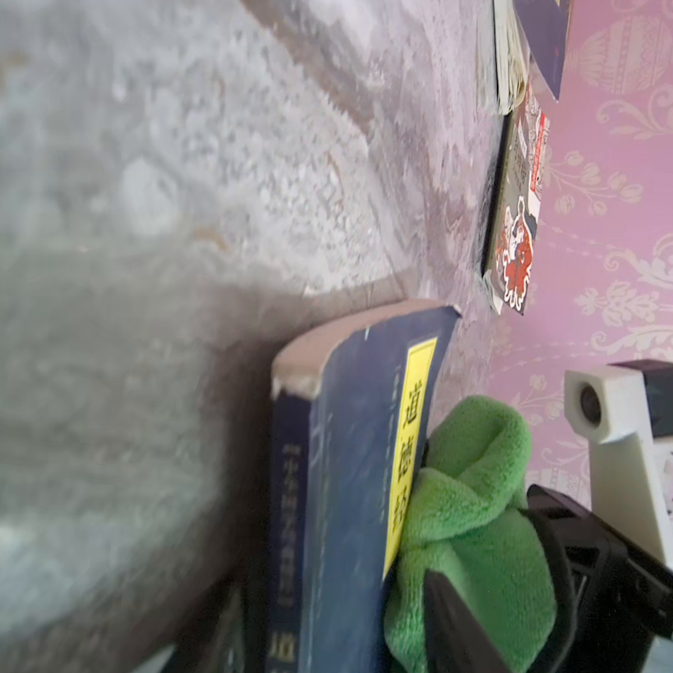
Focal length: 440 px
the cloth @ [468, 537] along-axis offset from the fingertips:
2.7 in
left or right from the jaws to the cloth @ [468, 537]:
Right
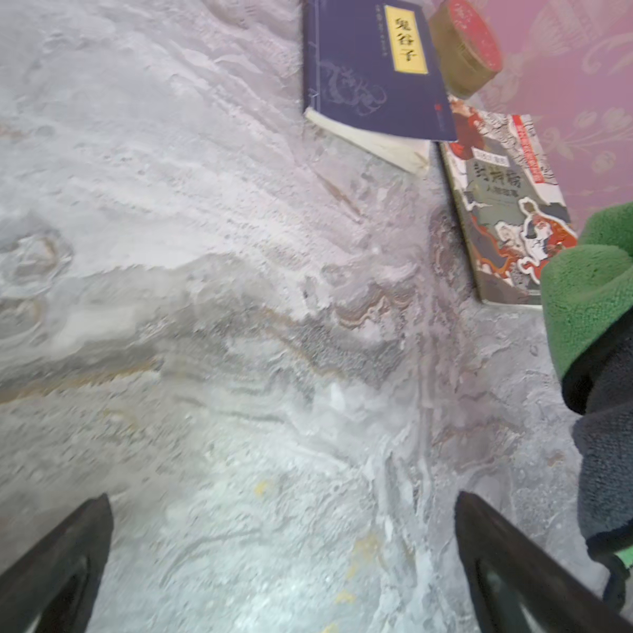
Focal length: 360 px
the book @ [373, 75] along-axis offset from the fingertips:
11.9 in
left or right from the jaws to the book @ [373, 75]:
Right
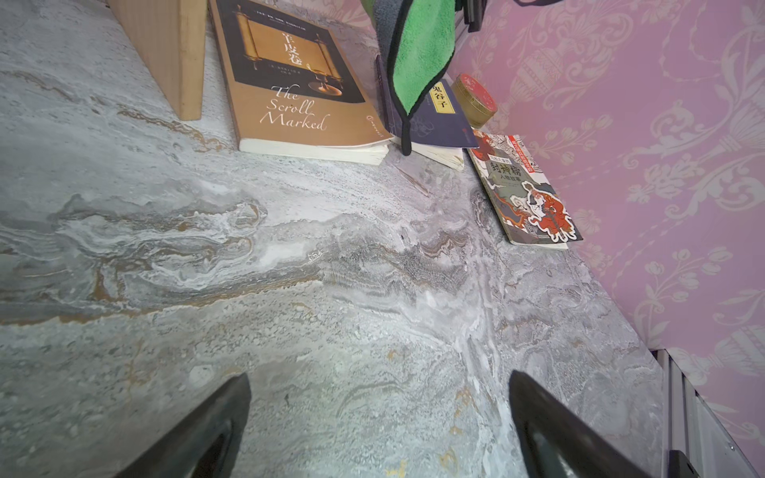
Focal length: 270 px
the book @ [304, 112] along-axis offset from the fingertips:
8.6 in
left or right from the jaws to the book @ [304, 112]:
Left
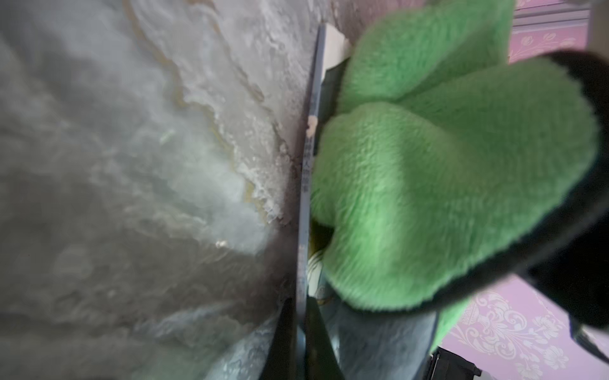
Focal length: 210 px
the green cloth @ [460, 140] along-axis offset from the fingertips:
0.2 in
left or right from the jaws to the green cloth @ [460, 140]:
Right
